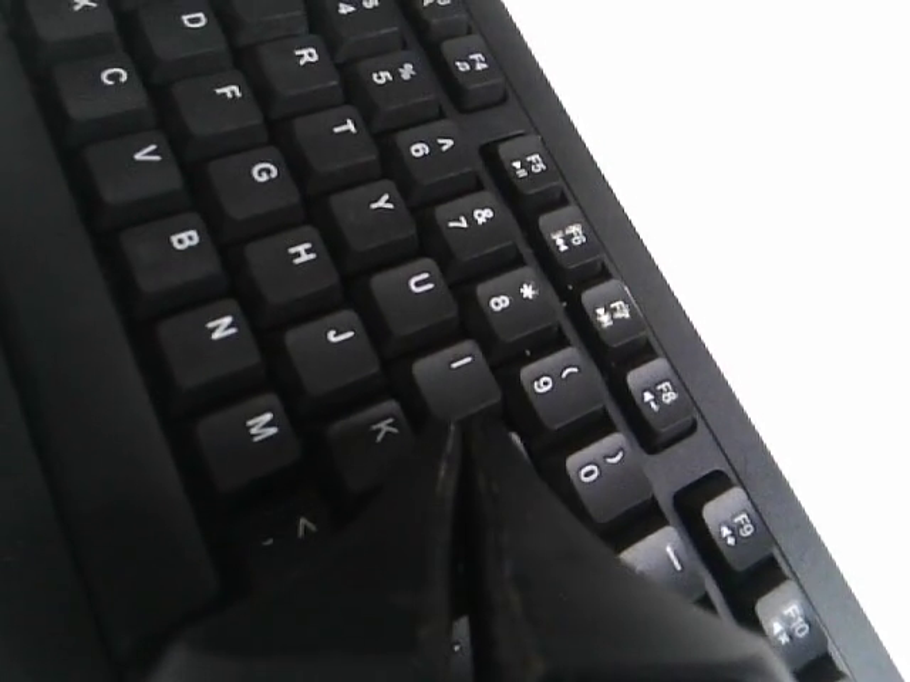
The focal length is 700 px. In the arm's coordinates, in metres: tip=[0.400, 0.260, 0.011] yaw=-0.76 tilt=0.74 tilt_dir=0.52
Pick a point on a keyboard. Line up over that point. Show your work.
Keyboard: pixel (310, 230)
Spot straight below the gripper: (452, 510)
Error right in the picture ≈ -0.029 m
Error up in the picture ≈ 0.052 m
Picture right, in the arm's axes = (cos(yaw), sin(yaw)) = (cos(-0.76), sin(-0.76)) = (0.725, -0.689)
Picture up, in the arm's axes = (-sin(yaw), cos(yaw)) = (0.689, 0.725)
Move = error right · picture right + error up · picture up = -0.029 · (0.725, -0.689) + 0.052 · (0.689, 0.725) = (0.015, 0.058) m
Goal = tip + move = (0.400, 0.260) + (0.015, 0.058) = (0.415, 0.318) m
Length of the move = √(0.015² + 0.058²) = 0.060 m
Lined up to begin with (within 0.02 m)? 0.060 ≥ 0.02, so no
